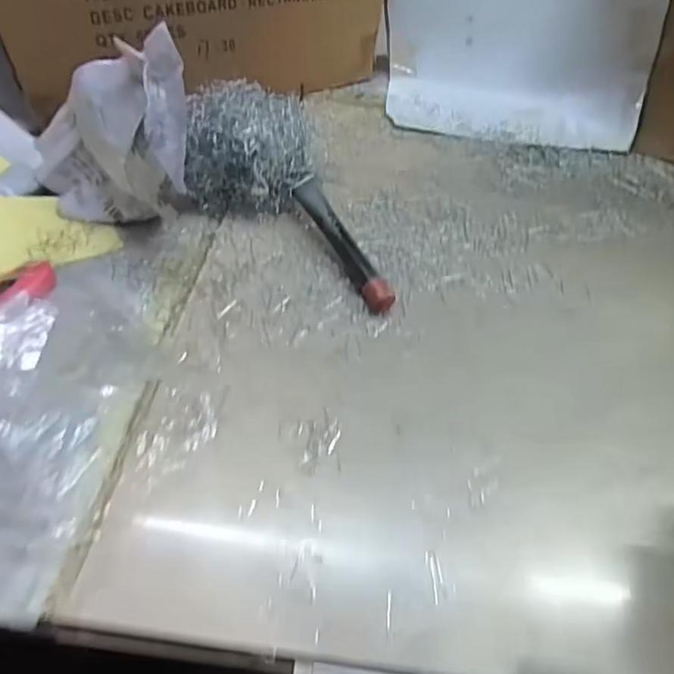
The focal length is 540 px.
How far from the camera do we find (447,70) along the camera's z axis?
92.3 cm

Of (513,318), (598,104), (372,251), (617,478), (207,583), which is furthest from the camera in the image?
(598,104)

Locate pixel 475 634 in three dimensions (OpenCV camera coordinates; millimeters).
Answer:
(99, 214, 385)

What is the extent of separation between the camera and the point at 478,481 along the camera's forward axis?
46.1 cm

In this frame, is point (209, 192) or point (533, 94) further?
point (533, 94)

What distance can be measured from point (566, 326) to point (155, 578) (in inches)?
18.38

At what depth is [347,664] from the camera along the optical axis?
1.234 feet

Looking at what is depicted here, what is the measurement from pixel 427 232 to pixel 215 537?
0.44 meters

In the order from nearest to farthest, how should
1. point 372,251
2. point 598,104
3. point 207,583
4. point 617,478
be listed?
point 207,583 → point 617,478 → point 372,251 → point 598,104

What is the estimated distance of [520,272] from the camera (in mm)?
644

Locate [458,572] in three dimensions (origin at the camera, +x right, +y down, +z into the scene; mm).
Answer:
(93, 181, 413)

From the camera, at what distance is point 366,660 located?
14.80 inches

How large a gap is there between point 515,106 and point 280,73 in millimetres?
387

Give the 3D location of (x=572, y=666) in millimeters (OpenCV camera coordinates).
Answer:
(166, 232, 378)

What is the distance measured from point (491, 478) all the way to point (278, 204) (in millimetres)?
401

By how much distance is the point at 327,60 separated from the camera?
2.831ft

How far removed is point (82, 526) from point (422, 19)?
2.922 ft

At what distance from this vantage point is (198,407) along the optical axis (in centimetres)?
48.9

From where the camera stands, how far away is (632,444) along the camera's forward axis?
1.624 feet

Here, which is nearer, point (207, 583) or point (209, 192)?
point (207, 583)

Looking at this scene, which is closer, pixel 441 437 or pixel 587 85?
pixel 441 437

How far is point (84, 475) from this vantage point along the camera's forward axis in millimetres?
441

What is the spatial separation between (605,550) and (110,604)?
1.257 ft
